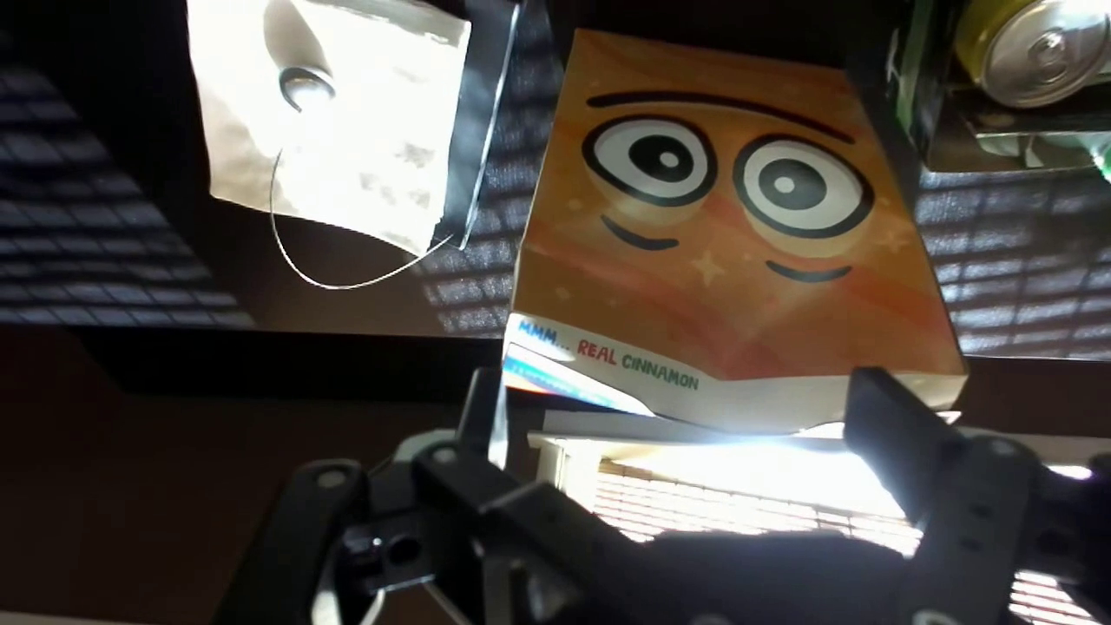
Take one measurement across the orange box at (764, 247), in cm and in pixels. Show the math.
Actual size ≈ 18.6 cm
Edges: (532, 210), (933, 274)
Size in pixels = sqrt((933 - 532)^2 + (274 - 210)^2) = 406 px
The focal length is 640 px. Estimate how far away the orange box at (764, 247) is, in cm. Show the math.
Distance = focal length * actual size / size in pixels = 640 * 18.6 / 406 = 29.3 cm
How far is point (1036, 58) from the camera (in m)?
0.291
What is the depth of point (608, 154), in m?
0.330
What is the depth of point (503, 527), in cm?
8.9
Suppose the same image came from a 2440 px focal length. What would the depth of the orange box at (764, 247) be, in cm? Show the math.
Distance = focal length * actual size / size in pixels = 2440 * 18.6 / 406 = 111.8 cm
